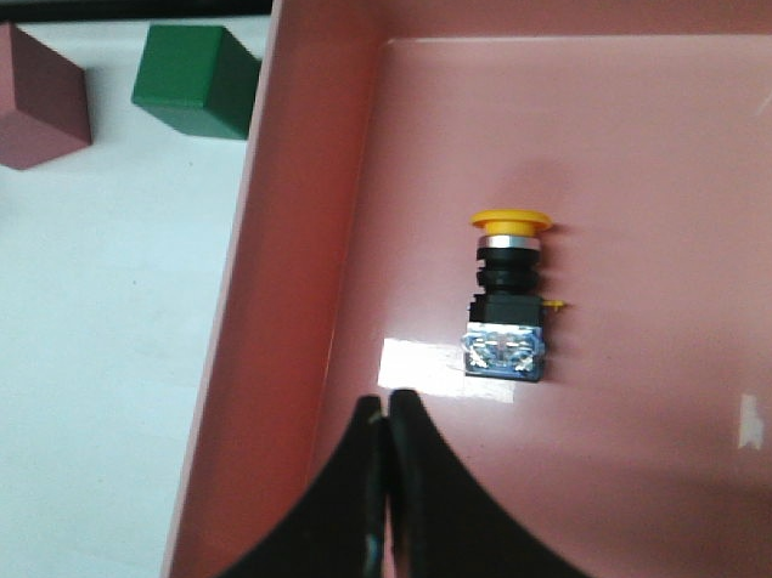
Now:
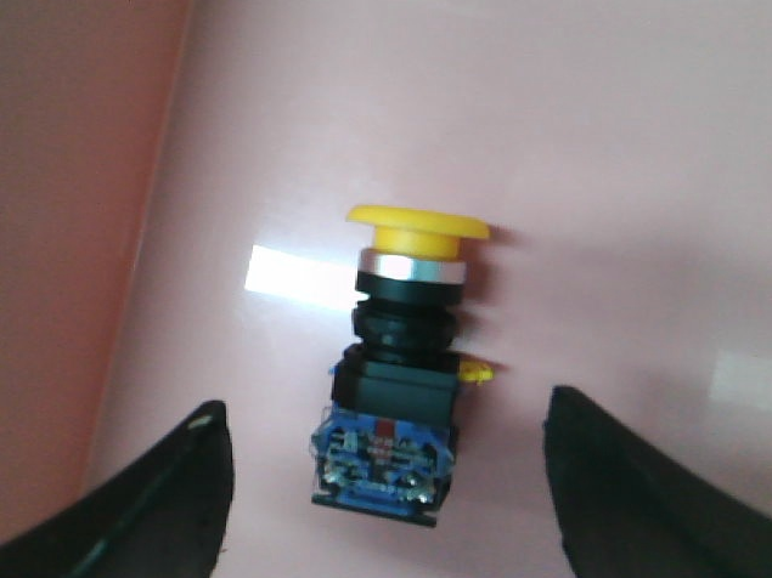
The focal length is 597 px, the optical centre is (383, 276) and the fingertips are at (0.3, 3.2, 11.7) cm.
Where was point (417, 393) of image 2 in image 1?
[519, 308]
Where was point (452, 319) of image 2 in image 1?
[535, 271]
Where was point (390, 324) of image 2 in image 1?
[500, 272]
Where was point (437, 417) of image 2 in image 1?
[532, 321]
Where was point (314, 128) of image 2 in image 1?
[441, 183]
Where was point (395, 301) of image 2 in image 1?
[501, 259]
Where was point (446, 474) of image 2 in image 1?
[540, 354]
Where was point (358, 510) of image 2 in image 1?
[492, 377]
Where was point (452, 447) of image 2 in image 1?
[543, 339]
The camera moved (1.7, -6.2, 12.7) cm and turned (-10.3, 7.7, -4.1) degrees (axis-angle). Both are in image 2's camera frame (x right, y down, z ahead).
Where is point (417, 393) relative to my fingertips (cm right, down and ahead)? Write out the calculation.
In image 1: (519, 308)
Lens distortion: small
Without the rotation = (519, 308) rotated by (10.3, -7.7, 4.1) degrees = (438, 207)
Disparity in y = 207 - 393 = -186 px
Pixels from centre = 207 - 276 = -69 px
Depth = (focal length · move down - pixels from centre · move ahead) / disparity = (597 · (-6.2) - (-69) · 12.7) / (-186) = (-3701.4 - (-876.3)) / (-186) = -2825.1 / (-186) = 15.2 cm
Right of the camera = (x - centre x) · depth / focal length = (417 - 383) · 15.2 / 597 = 0.9 cm
Down from the camera = (y - centre y) · depth / focal length = (393 - 276) · 15.2 / 597 = 3.0 cm
From the fingertips = (right, down, depth) - fingertips = (0.9, 3.0, 15.2) - (0.3, 3.2, 11.7) = (0.6, -0.2, 3.5) cm
Between the fingers? no
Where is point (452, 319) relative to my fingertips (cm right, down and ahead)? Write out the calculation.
In image 1: (535, 271)
Lens distortion: small
Without the rotation = (535, 271) rotated by (10.3, -7.7, 4.1) degrees = (457, 172)
Disparity in y = 172 - 319 = -147 px
Pixels from centre = 172 - 276 = -104 px
Depth = (focal length · move down - pixels from centre · move ahead) / disparity = (597 · (-6.2) - (-104) · 12.7) / (-147) = (-3701.4 - (-1320.8)) / (-147) = -2380.6 / (-147) = 16.2 cm
Right of the camera = (x - centre x) · depth / focal length = (452 - 383) · 16.2 / 597 = 1.9 cm
Down from the camera = (y - centre y) · depth / focal length = (319 - 276) · 16.2 / 597 = 1.2 cm
From the fingertips = (right, down, depth) - fingertips = (1.9, 1.2, 16.2) - (0.3, 3.2, 11.7) = (1.6, -2.0, 4.5) cm
Between the fingers? no
